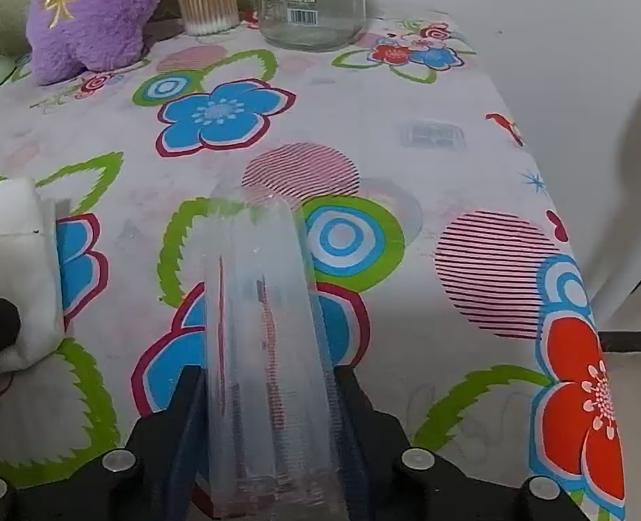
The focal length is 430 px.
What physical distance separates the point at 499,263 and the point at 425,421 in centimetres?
7.2

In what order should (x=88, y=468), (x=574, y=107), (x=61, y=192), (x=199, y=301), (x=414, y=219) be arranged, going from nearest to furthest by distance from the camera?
(x=88, y=468) → (x=199, y=301) → (x=414, y=219) → (x=61, y=192) → (x=574, y=107)

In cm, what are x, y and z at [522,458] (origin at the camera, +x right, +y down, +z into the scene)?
(6.3, 5.8, 10.9)

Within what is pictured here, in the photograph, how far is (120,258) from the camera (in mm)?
165

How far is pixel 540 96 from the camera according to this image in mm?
445

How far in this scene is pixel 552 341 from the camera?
13.5 centimetres

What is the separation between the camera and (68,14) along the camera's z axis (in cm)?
27.2

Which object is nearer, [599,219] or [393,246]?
[393,246]

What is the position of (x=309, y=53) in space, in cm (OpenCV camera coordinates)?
(-0.5, -15.6, 29.5)

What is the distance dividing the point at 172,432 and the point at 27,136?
0.28 meters

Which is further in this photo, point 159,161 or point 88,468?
point 159,161

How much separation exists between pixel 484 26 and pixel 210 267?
0.43 m

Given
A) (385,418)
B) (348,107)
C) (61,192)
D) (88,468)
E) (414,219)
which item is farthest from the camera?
(348,107)

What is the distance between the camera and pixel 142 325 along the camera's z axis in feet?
0.47

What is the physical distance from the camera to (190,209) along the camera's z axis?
18.3 cm

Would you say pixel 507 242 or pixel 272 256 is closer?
pixel 272 256

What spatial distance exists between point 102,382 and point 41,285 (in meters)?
0.05

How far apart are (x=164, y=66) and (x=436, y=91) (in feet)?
0.68

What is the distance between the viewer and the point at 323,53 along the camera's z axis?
29.5 centimetres

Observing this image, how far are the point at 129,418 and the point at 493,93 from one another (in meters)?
0.27

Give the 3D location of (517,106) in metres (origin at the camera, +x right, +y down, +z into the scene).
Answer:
(0.245, -0.187, 0.460)

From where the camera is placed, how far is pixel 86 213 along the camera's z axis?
18.6cm

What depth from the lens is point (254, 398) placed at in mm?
104
